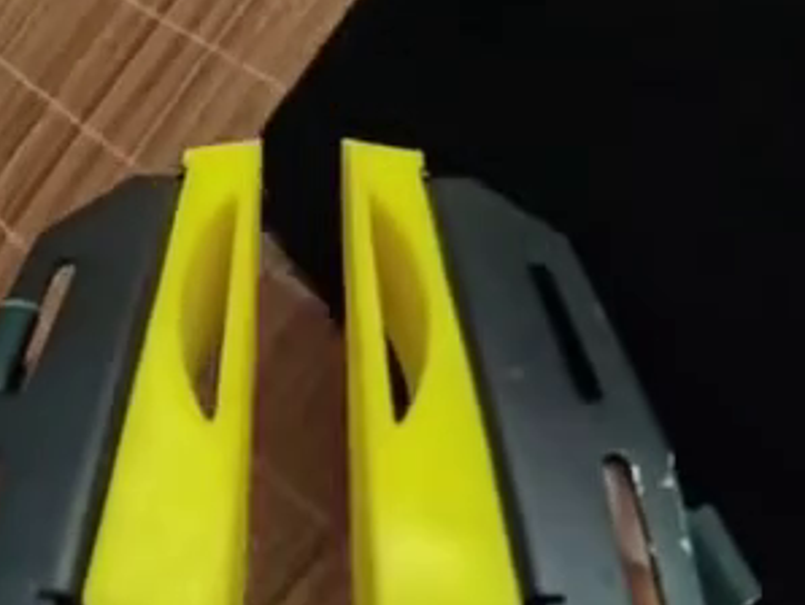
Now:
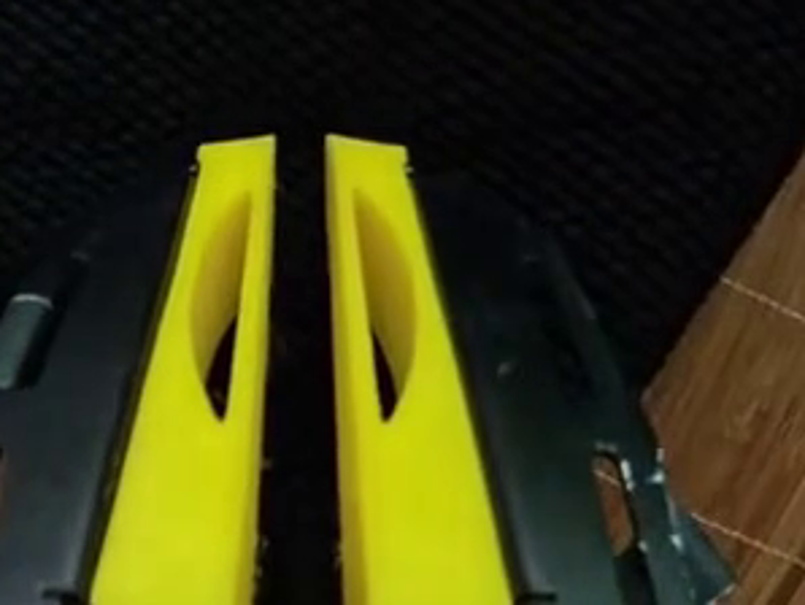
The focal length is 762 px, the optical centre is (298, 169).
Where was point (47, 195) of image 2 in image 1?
[713, 288]
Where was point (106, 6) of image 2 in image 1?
[767, 162]
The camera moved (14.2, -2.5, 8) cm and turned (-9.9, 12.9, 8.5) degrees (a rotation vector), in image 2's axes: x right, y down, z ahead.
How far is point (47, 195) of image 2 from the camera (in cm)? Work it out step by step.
In image 1: (713, 288)
Lens distortion: too large to triangulate
Depth by eye ≈ 17.3 cm
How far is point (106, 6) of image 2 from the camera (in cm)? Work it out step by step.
In image 1: (767, 162)
Lens distortion: too large to triangulate
Depth by eye ≈ 17.1 cm
